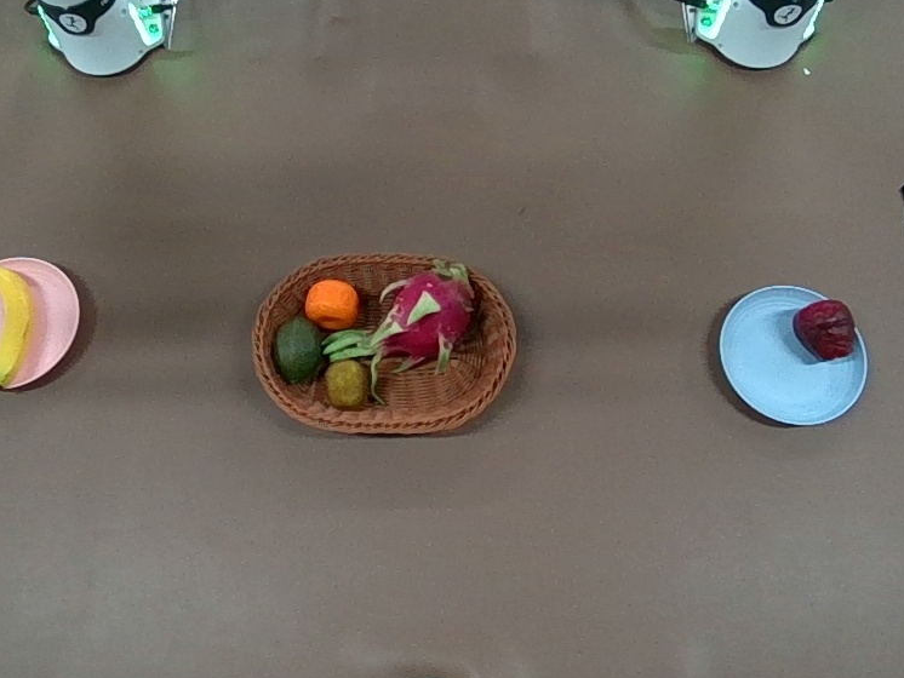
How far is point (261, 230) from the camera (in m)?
1.191
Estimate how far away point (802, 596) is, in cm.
100.2
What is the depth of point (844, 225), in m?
1.181
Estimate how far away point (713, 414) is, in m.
1.082
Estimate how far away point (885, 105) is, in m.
1.251
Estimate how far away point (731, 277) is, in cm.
115.1
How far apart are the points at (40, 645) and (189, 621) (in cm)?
18.4
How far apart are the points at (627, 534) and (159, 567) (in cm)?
60.4
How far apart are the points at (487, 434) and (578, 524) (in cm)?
16.5
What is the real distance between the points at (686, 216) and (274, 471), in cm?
69.9
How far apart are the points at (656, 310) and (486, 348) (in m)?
0.253
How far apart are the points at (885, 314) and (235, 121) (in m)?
1.008
